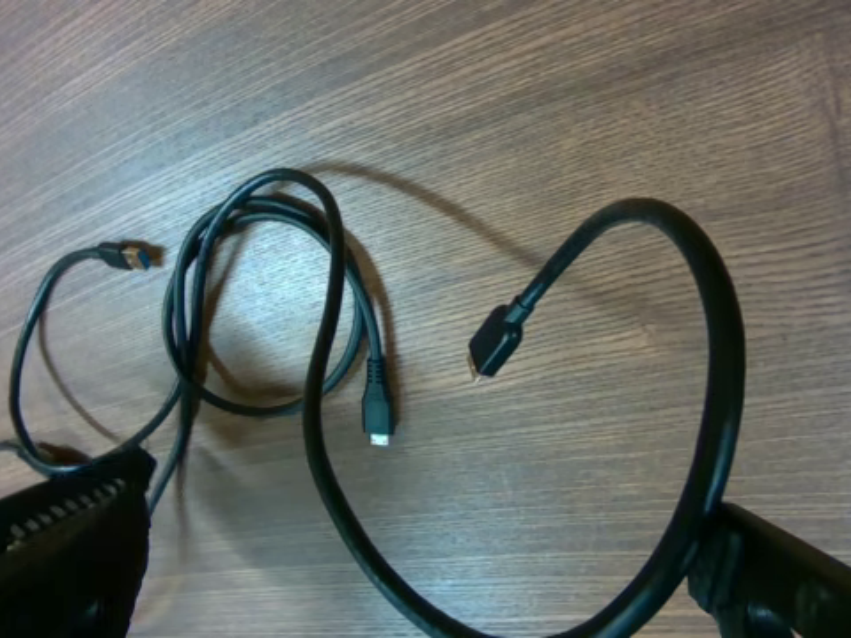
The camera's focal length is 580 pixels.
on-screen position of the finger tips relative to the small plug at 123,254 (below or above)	below
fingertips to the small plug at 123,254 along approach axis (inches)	9
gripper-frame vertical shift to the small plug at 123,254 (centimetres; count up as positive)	-3
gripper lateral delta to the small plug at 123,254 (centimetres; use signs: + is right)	-17
